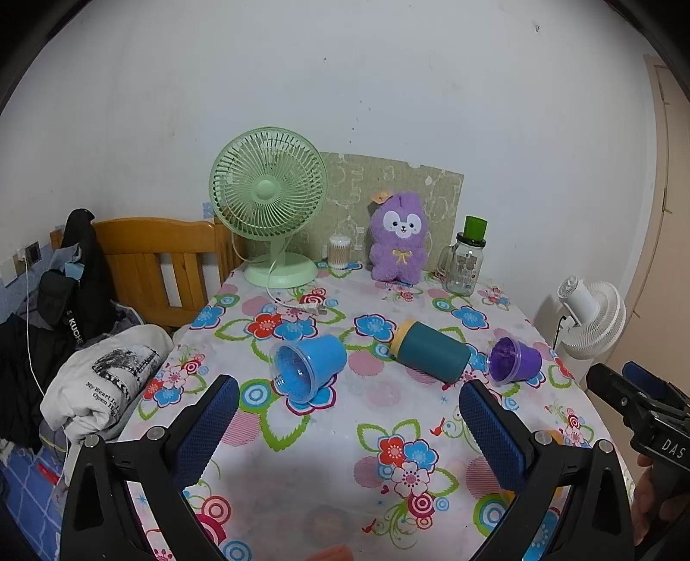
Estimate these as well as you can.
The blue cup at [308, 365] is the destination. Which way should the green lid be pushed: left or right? Left.
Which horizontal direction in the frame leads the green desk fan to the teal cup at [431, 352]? Right.
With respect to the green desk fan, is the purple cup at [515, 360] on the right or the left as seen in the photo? Right.
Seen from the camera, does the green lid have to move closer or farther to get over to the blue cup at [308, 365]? Closer.
